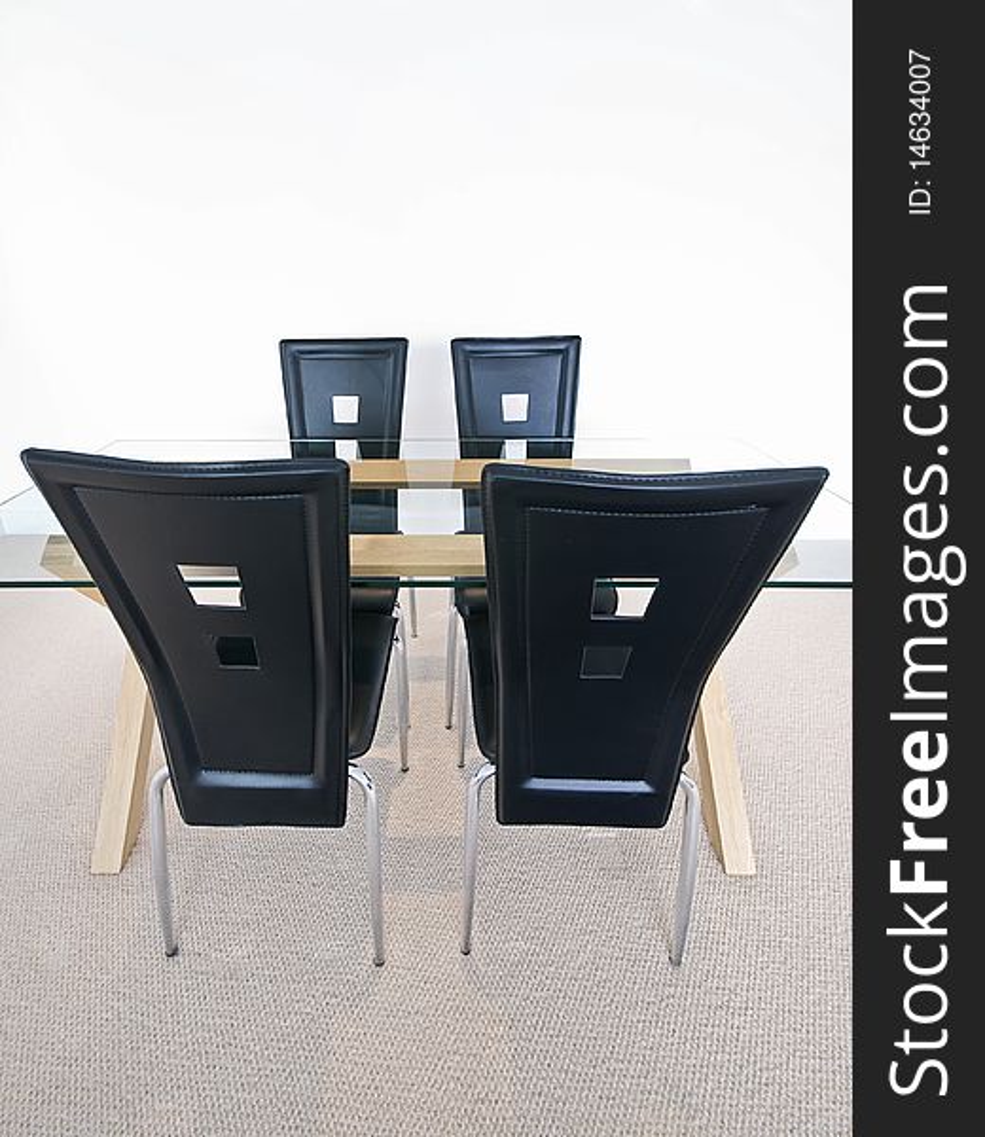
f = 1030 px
In the actual world, the chrome chair leg at (372, 857) is how far from the wooden table leg at (124, 774)?
Answer: 1.9 feet
Who's farther from the camera here, the chrome chair leg at (372, 857) or the wooden table leg at (124, 774)?
Answer: the wooden table leg
check: width of the chrome chair leg at (372, 857) < 0.04 feet? Reply YES or NO.
Answer: NO
